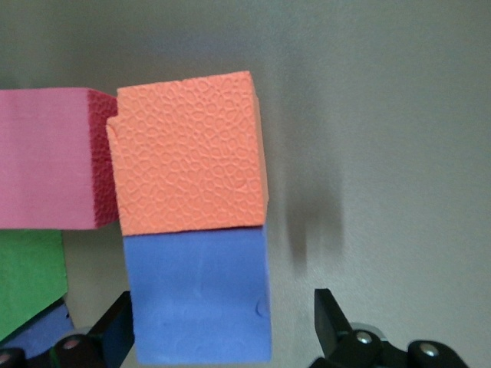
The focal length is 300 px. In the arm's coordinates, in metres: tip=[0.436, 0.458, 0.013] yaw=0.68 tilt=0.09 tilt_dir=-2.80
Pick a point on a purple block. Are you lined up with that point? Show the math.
Purple block: at (197, 295)
Where the gripper would land: (227, 293)
Offset right in the image ~ -0.006 m
Offset up in the image ~ 0.019 m
Image right, in the arm's axes = (cos(yaw), sin(yaw)) = (cos(0.68), sin(0.68)) = (0.778, 0.629)
Image up, in the arm's axes = (-sin(yaw), cos(yaw)) = (-0.629, 0.778)
Move = offset right * image right + offset up * image up = -0.006 * (0.778, 0.629) + 0.019 * (-0.629, 0.778) = (-0.017, 0.011) m
Target = tip + move = (0.436, 0.458) + (-0.017, 0.011) = (0.419, 0.469) m
Length of the move = sqrt((-0.017)**2 + 0.011**2) = 0.02025 m
Lined up (within 0.02 m)? 0.02025 >= 0.02, so no
